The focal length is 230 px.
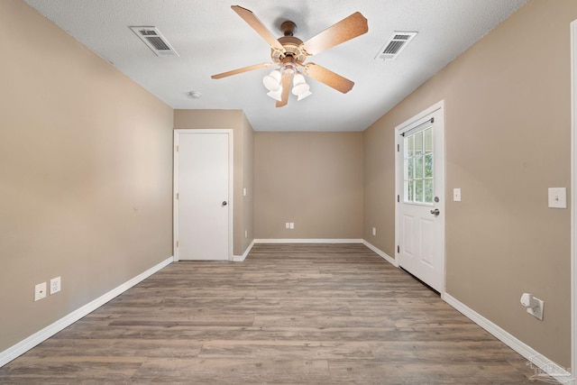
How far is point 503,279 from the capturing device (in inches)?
67.3

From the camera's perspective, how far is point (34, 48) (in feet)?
5.42

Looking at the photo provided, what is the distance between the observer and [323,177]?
4.99m

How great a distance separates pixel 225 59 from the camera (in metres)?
2.23

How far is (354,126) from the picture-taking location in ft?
15.1

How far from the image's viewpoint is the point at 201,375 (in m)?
1.38

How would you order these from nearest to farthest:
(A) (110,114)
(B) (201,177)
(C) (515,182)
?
(C) (515,182) < (A) (110,114) < (B) (201,177)

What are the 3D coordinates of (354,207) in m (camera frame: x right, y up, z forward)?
(1.46, -0.34, 4.98)

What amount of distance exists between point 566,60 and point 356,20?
4.14ft

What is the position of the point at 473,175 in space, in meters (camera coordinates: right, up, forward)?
(1.64, 0.15, 2.00)

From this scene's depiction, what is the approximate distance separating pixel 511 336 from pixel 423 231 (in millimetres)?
1283

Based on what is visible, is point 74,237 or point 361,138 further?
point 361,138

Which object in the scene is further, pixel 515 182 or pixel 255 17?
pixel 515 182

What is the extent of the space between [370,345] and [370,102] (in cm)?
300

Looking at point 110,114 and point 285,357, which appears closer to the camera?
point 285,357

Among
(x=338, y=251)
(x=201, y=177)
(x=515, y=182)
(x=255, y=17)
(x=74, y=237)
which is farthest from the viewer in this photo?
(x=338, y=251)

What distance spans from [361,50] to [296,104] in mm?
1466

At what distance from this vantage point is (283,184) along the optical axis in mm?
4973

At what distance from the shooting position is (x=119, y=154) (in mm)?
2488

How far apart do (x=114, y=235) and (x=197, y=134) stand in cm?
188

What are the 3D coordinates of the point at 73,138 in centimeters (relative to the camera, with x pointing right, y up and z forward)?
(-186, 47, 195)

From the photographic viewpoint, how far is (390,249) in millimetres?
3625

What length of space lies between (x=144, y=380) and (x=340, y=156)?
180 inches
